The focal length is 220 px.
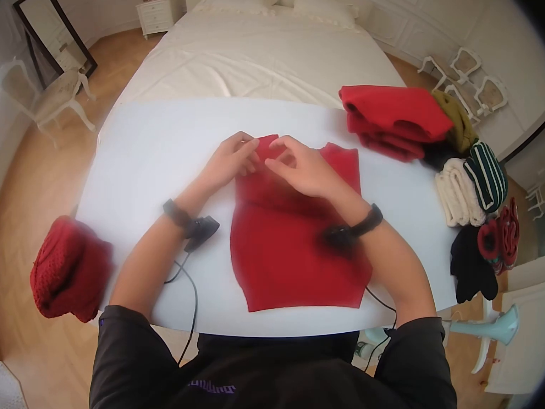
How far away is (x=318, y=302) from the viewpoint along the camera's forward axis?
381 millimetres

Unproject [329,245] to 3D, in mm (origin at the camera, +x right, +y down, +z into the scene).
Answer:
(102, 71, 374)

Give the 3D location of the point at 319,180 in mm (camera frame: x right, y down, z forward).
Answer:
(76, -38, 346)

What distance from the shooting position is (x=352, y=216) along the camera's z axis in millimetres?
343

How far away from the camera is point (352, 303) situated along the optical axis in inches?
15.04

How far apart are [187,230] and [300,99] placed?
964 millimetres

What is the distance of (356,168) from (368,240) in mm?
199

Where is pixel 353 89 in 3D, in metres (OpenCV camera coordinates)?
(0.217, -0.300, 0.486)

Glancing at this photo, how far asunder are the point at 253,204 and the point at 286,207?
2.53 inches

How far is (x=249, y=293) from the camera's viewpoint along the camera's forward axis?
1.235 ft

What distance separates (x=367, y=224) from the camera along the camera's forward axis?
1.082 ft

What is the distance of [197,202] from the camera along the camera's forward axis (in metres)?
0.35

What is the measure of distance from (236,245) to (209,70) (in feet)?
3.48

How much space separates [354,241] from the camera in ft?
1.14

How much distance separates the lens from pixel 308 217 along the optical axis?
0.42 metres

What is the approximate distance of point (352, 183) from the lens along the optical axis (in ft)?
1.53
